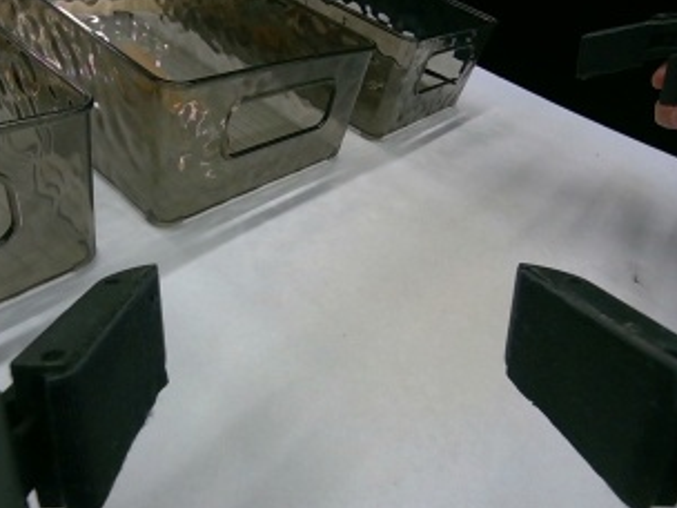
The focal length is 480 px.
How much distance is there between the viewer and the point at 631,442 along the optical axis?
7.4 centimetres

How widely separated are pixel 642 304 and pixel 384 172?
6.99 inches

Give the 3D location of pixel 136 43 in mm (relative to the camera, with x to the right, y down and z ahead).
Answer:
(-164, -172, 380)

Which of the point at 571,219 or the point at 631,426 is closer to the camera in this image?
the point at 631,426

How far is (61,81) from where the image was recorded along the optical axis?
0.17 m

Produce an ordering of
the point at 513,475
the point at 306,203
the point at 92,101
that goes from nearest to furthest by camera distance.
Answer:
the point at 92,101
the point at 513,475
the point at 306,203

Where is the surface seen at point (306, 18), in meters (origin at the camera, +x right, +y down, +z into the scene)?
(-0.021, -0.151, 0.309)

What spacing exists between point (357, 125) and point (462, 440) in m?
0.24

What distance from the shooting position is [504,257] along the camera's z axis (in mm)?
302

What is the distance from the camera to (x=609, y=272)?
1.060ft

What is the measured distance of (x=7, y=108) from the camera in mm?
203

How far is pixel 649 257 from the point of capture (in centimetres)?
35.3

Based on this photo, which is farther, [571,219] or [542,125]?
[542,125]

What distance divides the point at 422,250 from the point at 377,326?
72mm

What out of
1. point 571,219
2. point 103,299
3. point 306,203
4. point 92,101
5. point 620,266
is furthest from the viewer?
point 571,219

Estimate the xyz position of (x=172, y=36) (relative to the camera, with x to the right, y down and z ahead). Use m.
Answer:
(-0.140, -0.183, 0.394)

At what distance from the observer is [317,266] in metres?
0.25

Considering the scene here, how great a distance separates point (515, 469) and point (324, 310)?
0.10m

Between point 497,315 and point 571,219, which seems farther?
point 571,219

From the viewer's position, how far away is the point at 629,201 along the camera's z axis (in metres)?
0.41

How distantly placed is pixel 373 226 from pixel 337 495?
0.521 feet

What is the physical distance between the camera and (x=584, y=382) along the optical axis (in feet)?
0.27

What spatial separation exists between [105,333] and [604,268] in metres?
0.33
